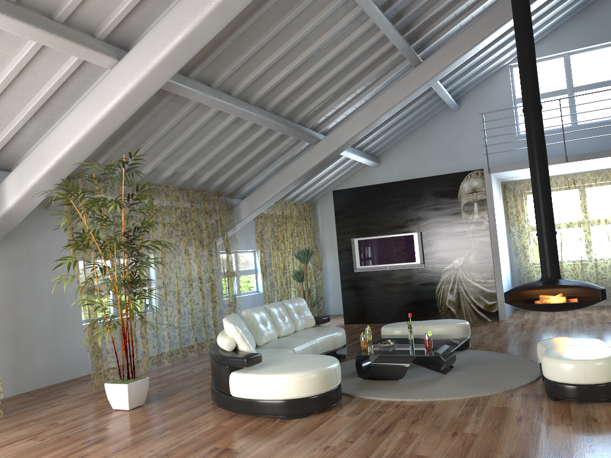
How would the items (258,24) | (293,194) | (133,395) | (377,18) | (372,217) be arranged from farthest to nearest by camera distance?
1. (293,194)
2. (372,217)
3. (377,18)
4. (258,24)
5. (133,395)

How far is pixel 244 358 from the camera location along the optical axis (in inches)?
178

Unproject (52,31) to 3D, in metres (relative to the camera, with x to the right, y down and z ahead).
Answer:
(-2.01, -1.57, 4.20)

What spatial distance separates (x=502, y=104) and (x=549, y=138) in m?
1.13

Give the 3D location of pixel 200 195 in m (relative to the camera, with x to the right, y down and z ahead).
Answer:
(-2.40, -0.77, 12.12)

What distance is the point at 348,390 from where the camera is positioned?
5.08 m

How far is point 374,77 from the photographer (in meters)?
8.30

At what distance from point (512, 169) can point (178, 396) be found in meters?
6.47

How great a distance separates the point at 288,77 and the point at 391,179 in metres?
5.06

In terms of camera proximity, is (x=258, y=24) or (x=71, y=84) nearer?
(x=71, y=84)

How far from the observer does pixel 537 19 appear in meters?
9.42

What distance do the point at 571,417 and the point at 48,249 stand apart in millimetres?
6146

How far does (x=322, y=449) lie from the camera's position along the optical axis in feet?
11.8

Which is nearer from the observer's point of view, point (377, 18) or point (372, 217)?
point (377, 18)

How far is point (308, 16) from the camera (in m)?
6.07

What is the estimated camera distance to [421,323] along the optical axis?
679cm

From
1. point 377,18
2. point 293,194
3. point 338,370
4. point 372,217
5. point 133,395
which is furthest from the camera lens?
point 293,194

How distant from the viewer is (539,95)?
679 centimetres

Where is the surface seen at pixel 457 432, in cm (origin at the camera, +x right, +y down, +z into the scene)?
(107, 143, 373)

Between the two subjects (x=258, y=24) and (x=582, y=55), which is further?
(x=582, y=55)

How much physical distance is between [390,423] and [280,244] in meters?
16.5

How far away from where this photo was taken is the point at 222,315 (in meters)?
12.8

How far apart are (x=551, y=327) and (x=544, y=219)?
2.06 meters
